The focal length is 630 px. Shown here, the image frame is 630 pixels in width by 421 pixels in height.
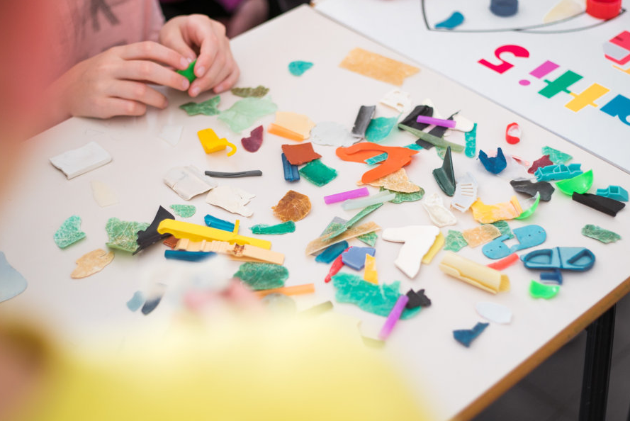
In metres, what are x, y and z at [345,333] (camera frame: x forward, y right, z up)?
(0.53, 0.03, -0.10)

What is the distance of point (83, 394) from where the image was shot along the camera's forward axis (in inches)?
19.4

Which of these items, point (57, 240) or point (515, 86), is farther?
point (515, 86)

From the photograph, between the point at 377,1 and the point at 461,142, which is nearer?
the point at 461,142

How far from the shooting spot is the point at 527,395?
1163mm

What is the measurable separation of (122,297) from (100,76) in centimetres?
32

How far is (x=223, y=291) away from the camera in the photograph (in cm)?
57

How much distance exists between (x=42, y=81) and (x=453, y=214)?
1.47ft

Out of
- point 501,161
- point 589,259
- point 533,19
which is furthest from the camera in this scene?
point 533,19

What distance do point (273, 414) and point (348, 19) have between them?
2.04 feet

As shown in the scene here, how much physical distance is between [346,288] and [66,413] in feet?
0.79

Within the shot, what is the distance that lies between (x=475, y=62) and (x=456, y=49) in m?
0.04

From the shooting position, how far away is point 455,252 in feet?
1.93

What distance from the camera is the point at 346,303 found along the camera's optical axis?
550 millimetres

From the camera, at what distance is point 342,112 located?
760 mm

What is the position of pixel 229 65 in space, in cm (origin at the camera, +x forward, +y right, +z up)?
(80, -11, 18)

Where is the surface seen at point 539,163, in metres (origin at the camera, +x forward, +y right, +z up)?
(0.66, 0.24, 0.05)

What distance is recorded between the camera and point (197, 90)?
2.55 ft

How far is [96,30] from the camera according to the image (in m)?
0.94

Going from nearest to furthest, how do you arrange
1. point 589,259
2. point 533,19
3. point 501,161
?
point 589,259 → point 501,161 → point 533,19

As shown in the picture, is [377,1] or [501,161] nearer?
[501,161]

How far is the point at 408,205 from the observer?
0.64 metres

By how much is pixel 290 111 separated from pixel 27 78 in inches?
21.4
